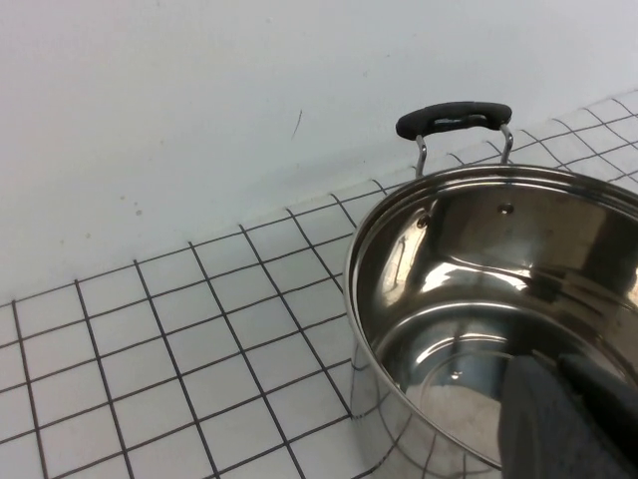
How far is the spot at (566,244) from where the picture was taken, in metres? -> 0.432 m
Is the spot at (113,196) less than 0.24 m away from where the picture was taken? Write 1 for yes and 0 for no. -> 0
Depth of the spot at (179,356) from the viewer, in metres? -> 0.471 m
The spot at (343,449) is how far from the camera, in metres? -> 0.416 m
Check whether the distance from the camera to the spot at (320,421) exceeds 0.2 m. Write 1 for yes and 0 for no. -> 1
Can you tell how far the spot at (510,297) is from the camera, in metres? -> 0.472 m
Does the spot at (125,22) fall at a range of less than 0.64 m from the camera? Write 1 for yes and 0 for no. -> 1
